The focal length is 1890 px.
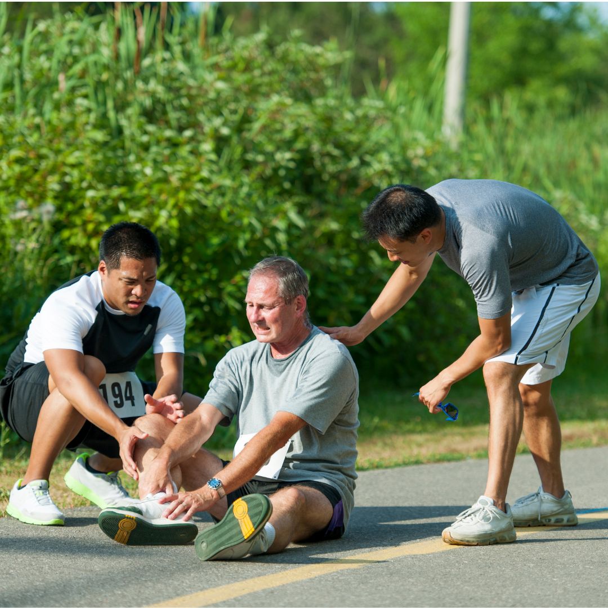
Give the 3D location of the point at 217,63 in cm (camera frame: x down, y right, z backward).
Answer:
(-240, -87, -1892)

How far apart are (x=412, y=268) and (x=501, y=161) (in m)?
17.5

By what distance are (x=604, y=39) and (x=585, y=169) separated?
4092cm

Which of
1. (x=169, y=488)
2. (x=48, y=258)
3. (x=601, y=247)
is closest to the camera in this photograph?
(x=169, y=488)

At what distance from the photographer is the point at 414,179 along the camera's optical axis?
19.8m

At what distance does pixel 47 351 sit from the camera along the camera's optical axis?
9047 millimetres

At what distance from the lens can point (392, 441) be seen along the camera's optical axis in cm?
1530

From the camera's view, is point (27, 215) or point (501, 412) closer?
point (501, 412)

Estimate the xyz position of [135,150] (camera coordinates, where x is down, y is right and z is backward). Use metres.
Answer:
(-1.31, -1.43, -16.17)

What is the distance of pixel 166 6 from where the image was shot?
1927 centimetres

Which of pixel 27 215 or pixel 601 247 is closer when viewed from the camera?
pixel 27 215

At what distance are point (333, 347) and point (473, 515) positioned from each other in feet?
3.24

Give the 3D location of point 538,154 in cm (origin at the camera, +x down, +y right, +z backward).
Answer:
(-228, 357, -2887)

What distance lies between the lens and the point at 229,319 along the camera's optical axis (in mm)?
16094

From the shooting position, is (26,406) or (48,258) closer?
(26,406)

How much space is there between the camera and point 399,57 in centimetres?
6919

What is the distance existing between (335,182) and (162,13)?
2513 millimetres

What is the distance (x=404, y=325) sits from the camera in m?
19.5

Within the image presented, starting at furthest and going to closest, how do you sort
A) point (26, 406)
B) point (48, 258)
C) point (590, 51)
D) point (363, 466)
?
point (590, 51)
point (48, 258)
point (363, 466)
point (26, 406)

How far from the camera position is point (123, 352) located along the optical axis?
380 inches

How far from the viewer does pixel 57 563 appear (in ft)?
25.2

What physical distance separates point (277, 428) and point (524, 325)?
1.55 meters

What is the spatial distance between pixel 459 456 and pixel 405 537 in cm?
495
